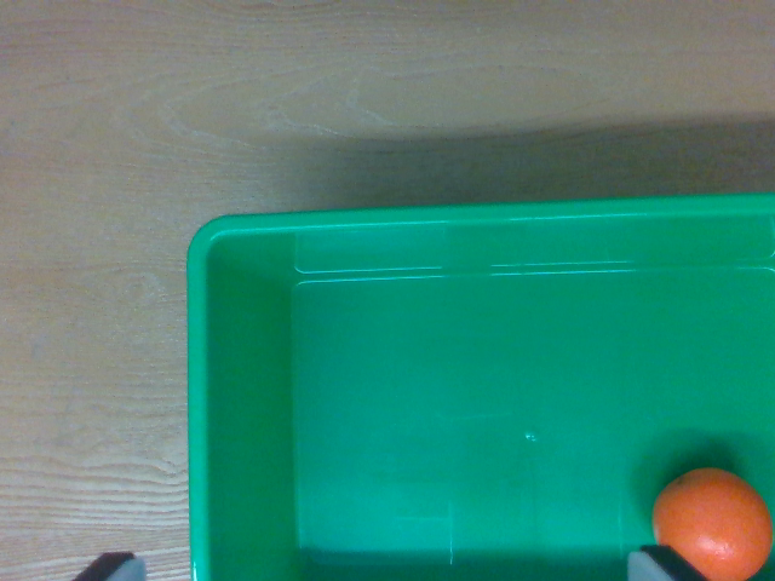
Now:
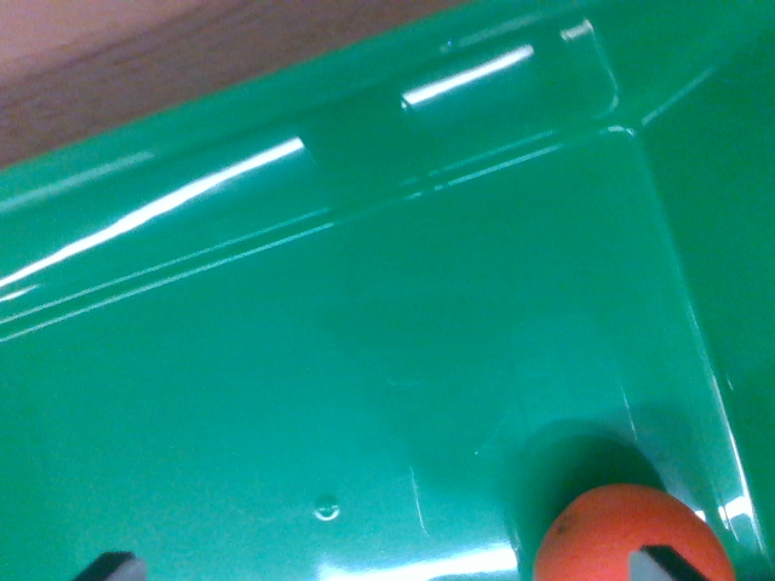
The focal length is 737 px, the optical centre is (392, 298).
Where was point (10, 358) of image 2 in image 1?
[379, 291]
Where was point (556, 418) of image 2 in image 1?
[685, 424]
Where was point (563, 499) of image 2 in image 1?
[675, 474]
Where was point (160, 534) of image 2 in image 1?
[429, 418]
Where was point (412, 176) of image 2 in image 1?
[645, 259]
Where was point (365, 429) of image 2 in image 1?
[568, 395]
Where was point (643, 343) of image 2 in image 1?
[750, 396]
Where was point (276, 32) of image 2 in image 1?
[589, 157]
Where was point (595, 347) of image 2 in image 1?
[720, 390]
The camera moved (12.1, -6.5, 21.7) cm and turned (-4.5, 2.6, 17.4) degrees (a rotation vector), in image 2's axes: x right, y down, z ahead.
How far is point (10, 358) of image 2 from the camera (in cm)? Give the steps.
Match in image 1: (379, 291)
Lens distortion: small
Corrected for the turn = (379, 291) rotated by (4.5, -2.6, -17.4) degrees = (336, 243)
Disparity in x = 336 - 10 = 326 px
Pixels from centre = 336 - 392 = -56 px
Depth = (focal length × move right - pixels from centre × move ahead) / disparity = (737 × 12.1 - (-56) × 21.7) / 326 = (8917.7 - (-1215.2)) / 326 = 10132.9 / 326 = 31.1 cm
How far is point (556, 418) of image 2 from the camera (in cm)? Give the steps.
Match in image 1: (685, 424)
Lens distortion: small
Corrected for the turn = (685, 424) rotated by (4.5, -2.6, -17.4) degrees = (661, 278)
Disparity in y = 278 - 418 = -140 px
Pixels from centre = 278 - 298 = -20 px
Depth = (focal length × move down - pixels from centre × move ahead) / disparity = (737 × (-6.5) - (-20) × 21.7) / (-140) = (-4790.5 - (-434)) / (-140) = -4356.5 / (-140) = 31.1 cm
